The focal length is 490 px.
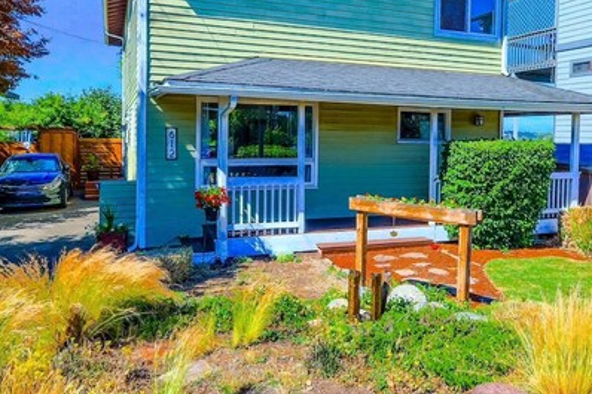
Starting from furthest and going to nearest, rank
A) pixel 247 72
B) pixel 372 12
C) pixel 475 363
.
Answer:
pixel 372 12 → pixel 247 72 → pixel 475 363

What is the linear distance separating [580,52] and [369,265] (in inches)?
439

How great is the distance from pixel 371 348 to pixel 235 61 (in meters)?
6.31

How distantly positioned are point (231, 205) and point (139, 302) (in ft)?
11.9

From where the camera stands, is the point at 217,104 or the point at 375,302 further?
the point at 217,104

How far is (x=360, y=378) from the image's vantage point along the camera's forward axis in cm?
393

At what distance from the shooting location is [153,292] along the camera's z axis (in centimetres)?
512

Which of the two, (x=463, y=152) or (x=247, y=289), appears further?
(x=463, y=152)

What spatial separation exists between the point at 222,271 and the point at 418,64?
20.4 feet

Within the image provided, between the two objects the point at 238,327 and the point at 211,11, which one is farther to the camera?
the point at 211,11

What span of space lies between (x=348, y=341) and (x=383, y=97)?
456cm

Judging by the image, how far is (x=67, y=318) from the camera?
175 inches

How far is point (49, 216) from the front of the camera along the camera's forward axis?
12.9m

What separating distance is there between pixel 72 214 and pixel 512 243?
10630 mm

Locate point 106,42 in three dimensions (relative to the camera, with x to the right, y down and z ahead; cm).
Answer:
(-779, -641, 2016)

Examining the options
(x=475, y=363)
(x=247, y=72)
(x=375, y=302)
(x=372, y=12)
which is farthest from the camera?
(x=372, y=12)

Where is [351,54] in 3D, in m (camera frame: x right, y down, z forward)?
(1.16, -2.98, 9.96)

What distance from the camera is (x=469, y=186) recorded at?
28.2 feet

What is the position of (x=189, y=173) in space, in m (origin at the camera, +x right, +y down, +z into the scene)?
(-1.87, -0.44, 8.78)

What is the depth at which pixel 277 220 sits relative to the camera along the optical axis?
922 centimetres

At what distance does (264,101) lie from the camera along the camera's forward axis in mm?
8771

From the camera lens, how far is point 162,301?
539 centimetres

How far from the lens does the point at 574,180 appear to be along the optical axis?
32.3ft
